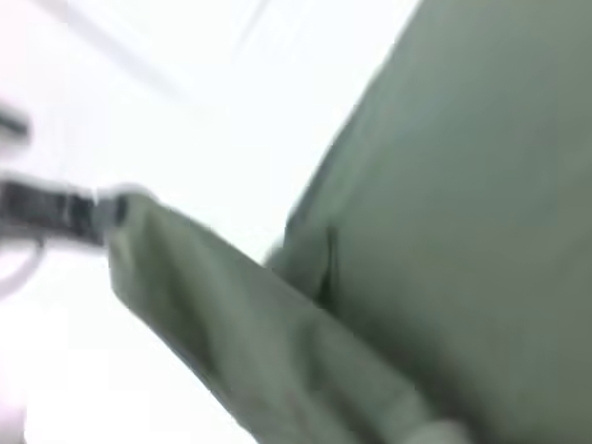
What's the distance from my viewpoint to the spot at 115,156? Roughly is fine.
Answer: The camera is 88cm from the spot at 115,156.
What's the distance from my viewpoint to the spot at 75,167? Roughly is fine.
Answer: The camera is 85cm from the spot at 75,167.
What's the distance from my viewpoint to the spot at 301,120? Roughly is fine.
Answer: The camera is 68cm from the spot at 301,120.
